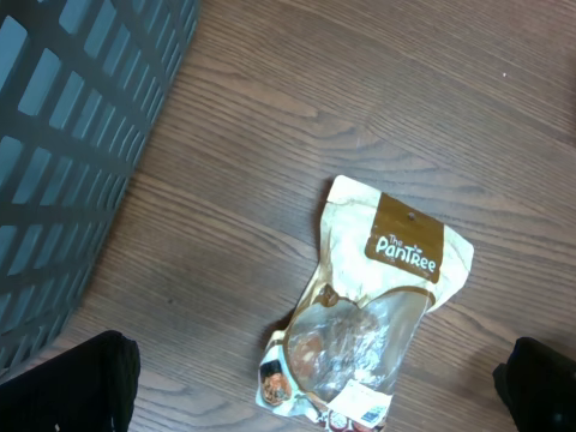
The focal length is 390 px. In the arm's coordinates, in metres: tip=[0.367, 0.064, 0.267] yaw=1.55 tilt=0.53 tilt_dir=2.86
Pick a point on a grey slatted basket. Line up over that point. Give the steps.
Grey slatted basket: pixel (55, 73)
Spot straight below the gripper: (274, 267)
Error right in the image ≈ -0.100 m
Error up in the image ≈ 0.096 m
Image right, in the arm's axes = (cos(yaw), sin(yaw)) = (cos(1.55), sin(1.55)) = (0.021, 1.000)
Image up, in the arm's axes = (-sin(yaw), cos(yaw)) = (-1.000, 0.021)
Move = error right * image right + error up * image up = -0.100 * (0.021, 1.000) + 0.096 * (-1.000, 0.021) = (-0.098, -0.098) m
Goal = tip + move = (0.367, 0.064) + (-0.098, -0.098) = (0.269, -0.034) m
Distance to move = sqrt((-0.098)^2 + (-0.098)^2) = 0.139 m
Lined up already (within 0.02 m)? 0.139 >= 0.02, so no
